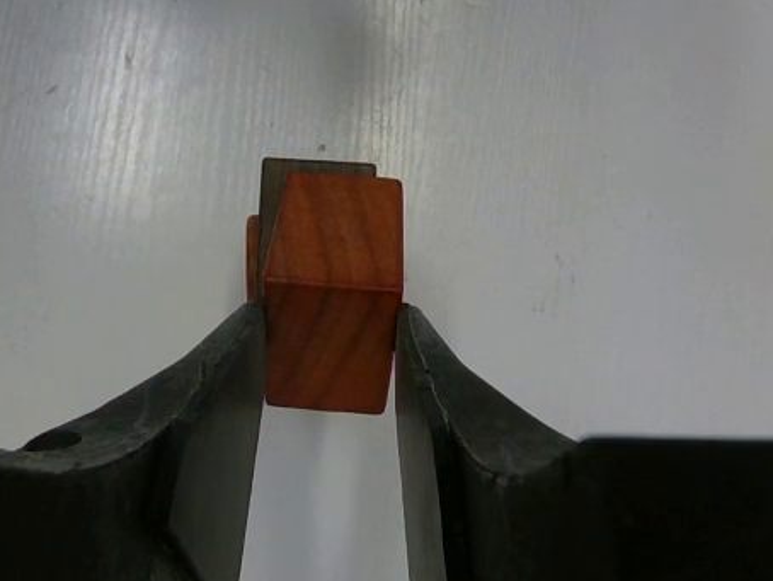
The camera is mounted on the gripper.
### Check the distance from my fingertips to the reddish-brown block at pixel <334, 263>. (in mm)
15 mm

